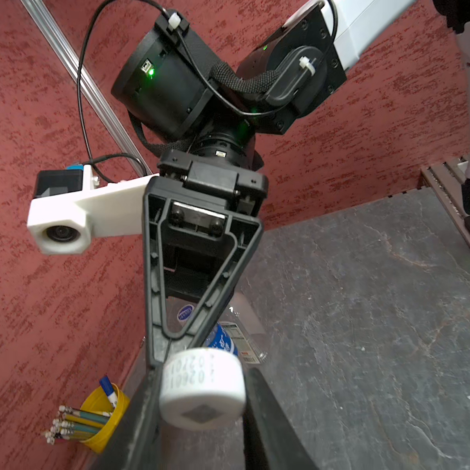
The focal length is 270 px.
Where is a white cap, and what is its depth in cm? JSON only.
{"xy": [203, 395], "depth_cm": 7.5}
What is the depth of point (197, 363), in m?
0.081
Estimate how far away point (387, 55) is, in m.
0.566
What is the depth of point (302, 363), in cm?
46.2
